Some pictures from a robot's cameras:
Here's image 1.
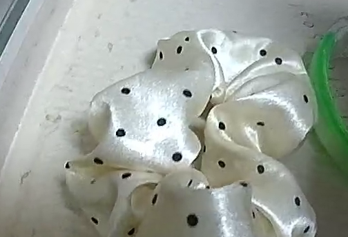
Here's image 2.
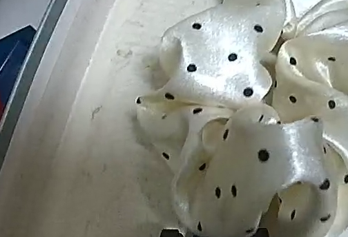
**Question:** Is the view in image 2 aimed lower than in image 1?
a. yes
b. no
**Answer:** a.

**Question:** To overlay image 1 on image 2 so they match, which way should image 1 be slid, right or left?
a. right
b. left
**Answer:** a.

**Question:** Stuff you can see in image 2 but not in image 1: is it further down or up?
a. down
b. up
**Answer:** a.

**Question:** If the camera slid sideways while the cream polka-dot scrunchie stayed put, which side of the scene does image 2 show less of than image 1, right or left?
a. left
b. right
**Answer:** b.

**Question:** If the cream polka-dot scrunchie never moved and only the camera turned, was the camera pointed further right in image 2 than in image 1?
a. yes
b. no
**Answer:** b.

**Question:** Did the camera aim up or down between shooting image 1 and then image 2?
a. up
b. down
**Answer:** b.

